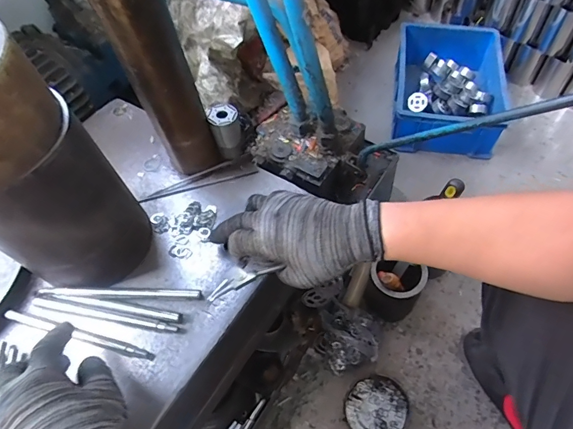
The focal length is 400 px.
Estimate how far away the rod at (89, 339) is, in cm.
42.4
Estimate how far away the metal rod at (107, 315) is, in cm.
43.3
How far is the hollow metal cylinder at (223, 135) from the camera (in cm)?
52.4
